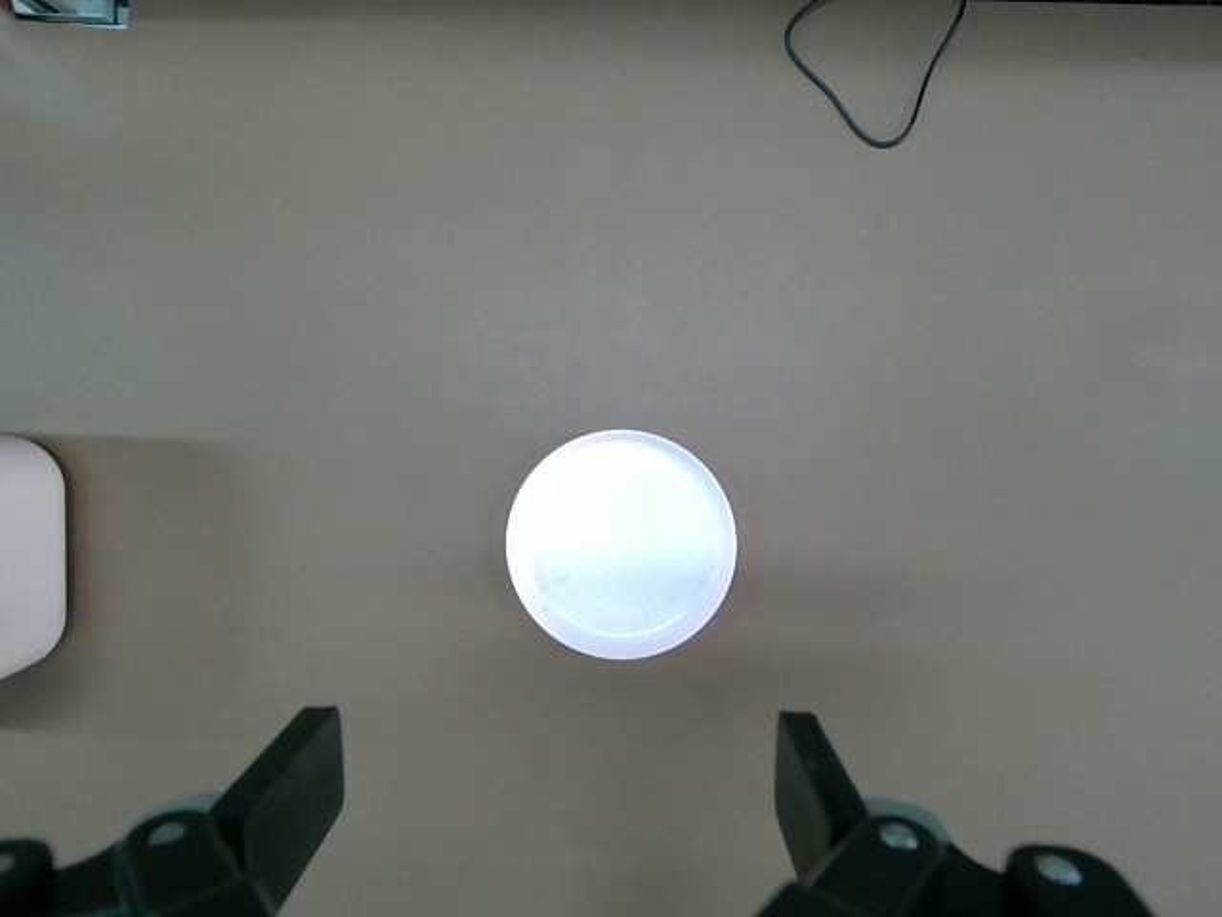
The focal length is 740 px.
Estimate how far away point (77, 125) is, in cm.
63.0
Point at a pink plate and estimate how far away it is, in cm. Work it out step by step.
Pixel: (621, 543)
Endpoints: (506, 545), (736, 545)
Size in pixels = 736 − 506 = 230 px
Real size ≈ 18.7 cm
Depth = focal length × real size ÷ size in pixels = 740 × 18.7 ÷ 230 = 60.2 cm
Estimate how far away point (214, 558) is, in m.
0.63
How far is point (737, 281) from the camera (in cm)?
60.7
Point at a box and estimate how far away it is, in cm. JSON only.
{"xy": [25, 554], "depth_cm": 58.2}
